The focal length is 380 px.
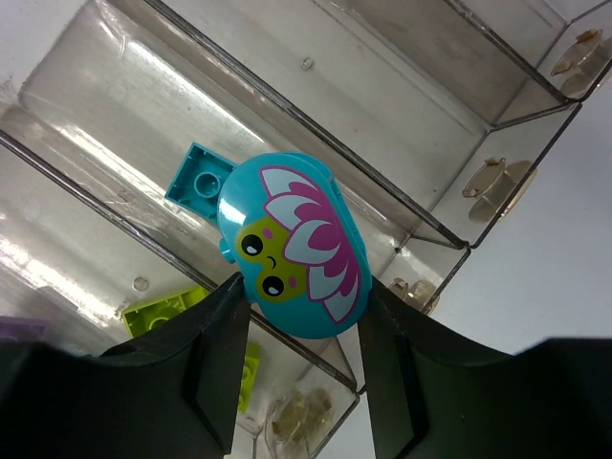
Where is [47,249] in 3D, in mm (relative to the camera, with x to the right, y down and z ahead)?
(-142, 12, 208)

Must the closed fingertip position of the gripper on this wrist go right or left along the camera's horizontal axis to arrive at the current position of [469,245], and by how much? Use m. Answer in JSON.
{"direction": "right", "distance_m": 0.073}

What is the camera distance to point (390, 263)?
0.227 m

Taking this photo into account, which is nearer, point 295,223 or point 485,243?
point 295,223

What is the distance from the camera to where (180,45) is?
0.203 metres

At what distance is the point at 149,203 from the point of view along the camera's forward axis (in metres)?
0.211

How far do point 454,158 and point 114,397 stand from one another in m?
0.221

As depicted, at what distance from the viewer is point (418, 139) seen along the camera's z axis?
22.2 centimetres

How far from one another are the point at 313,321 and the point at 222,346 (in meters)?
0.034

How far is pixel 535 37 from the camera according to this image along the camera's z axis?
0.223m

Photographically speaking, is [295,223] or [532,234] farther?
[532,234]

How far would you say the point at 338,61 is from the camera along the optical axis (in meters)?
0.214

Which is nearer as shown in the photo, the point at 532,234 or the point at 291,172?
the point at 291,172

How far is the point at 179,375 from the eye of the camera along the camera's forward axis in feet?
0.220

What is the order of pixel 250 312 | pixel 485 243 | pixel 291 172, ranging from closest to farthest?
pixel 291 172 → pixel 250 312 → pixel 485 243

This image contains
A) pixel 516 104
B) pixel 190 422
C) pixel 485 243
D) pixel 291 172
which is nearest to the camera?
pixel 190 422

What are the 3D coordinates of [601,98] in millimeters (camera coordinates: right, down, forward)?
(187, -81, 232)

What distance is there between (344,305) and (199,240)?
4.72 inches

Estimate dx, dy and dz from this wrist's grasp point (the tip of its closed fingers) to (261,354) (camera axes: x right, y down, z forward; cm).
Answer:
(-2.5, 5.4, 7.5)

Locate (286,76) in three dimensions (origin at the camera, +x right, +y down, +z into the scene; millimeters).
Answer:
(-9, -86, 211)

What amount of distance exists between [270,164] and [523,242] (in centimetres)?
19.3

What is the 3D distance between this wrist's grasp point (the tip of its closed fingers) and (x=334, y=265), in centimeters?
3.4

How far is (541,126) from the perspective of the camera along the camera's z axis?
17.9 centimetres

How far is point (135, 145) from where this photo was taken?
20.7cm

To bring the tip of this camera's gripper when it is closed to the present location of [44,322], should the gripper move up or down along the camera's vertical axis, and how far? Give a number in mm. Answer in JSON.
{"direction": "down", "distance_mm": 30}

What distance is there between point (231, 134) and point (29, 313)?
0.152m

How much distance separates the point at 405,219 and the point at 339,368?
94 mm
